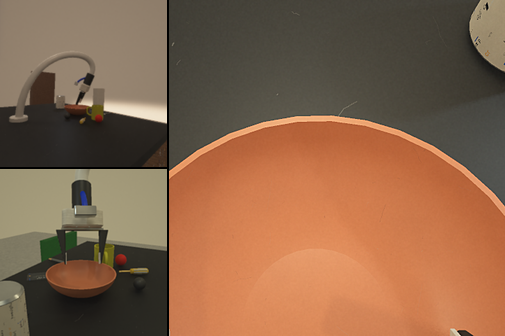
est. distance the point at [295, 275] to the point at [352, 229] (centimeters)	4.0
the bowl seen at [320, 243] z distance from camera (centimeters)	19.4
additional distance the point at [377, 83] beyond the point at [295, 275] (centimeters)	5.3
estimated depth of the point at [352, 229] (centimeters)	19.7
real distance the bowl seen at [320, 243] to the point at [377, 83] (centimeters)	11.5
